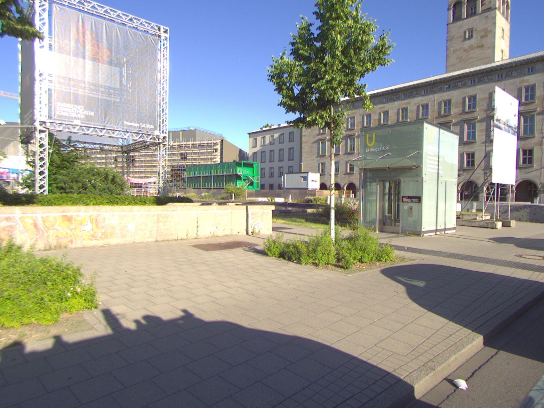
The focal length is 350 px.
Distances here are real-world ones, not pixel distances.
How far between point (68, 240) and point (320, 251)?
5.68 meters

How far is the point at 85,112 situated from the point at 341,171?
60.6 m

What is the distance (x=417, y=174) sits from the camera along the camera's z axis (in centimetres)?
1348

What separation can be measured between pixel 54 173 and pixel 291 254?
12.4 metres

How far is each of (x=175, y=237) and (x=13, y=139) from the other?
12308 mm

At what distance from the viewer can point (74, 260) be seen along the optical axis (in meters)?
6.67

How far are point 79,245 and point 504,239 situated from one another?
13.7 m

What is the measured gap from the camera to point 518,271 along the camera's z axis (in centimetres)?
718

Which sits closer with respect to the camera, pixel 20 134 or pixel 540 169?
pixel 20 134

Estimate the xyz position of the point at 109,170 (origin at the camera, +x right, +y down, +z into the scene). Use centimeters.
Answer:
(-682, -136, 1478)

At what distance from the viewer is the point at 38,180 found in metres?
13.2

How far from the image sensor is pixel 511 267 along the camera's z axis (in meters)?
7.45

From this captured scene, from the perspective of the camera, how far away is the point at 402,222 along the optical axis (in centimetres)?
1392

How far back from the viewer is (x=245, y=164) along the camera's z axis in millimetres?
77882

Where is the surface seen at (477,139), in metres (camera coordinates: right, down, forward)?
(30.39, -9.19, 52.51)

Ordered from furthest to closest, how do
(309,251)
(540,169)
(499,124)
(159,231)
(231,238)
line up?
(540,169) → (499,124) → (231,238) → (159,231) → (309,251)

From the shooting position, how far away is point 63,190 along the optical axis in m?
14.9

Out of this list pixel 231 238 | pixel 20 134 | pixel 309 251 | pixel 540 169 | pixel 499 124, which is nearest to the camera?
pixel 309 251

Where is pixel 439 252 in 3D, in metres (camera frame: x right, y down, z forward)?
(4.22, 1.18, 8.97)

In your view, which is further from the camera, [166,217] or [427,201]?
[427,201]

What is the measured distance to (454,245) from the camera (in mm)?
10625

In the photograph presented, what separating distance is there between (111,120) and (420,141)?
40.9 feet

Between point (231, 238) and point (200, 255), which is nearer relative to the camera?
point (200, 255)
